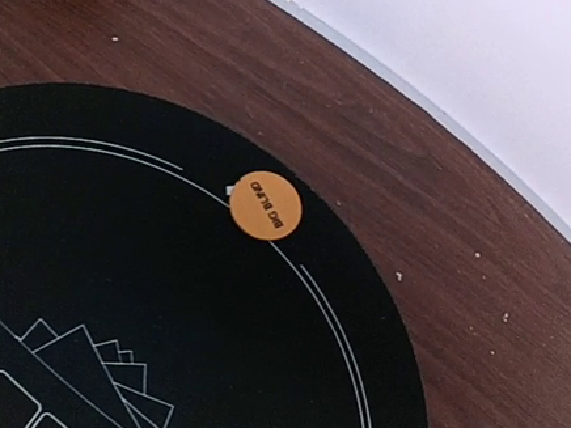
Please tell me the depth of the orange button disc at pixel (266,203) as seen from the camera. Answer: About 29.4 cm from the camera.
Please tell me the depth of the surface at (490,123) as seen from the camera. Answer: About 39.9 cm from the camera.
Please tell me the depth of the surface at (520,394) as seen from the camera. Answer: About 31.4 cm from the camera.
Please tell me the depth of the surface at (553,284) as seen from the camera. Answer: About 37.3 cm from the camera.
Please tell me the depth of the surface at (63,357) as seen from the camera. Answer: About 21.9 cm from the camera.
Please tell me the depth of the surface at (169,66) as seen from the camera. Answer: About 31.7 cm from the camera.
